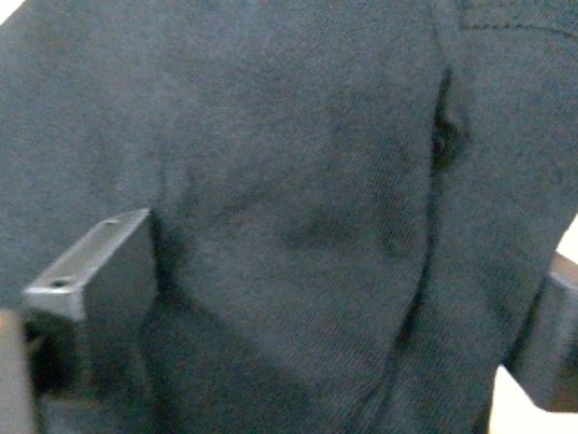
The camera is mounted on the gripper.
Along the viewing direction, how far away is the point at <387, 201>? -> 8.4 centimetres or so.
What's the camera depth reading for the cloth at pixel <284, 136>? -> 8.6 centimetres, roughly.
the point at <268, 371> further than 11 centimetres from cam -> No
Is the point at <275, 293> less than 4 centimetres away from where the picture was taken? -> No
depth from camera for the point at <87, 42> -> Roughly 9.7 centimetres from the viewpoint.
